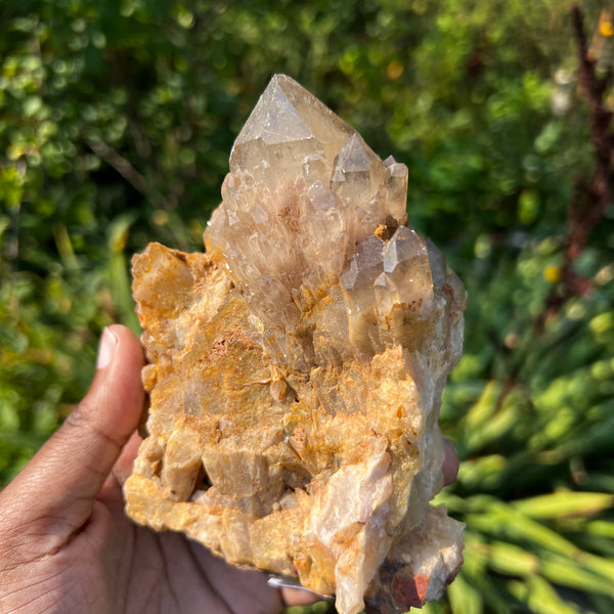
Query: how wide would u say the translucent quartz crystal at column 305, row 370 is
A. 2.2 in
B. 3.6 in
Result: B.
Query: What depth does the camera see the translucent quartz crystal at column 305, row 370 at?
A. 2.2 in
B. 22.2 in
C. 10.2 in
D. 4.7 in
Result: C.
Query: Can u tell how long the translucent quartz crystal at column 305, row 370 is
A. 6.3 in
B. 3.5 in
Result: A.
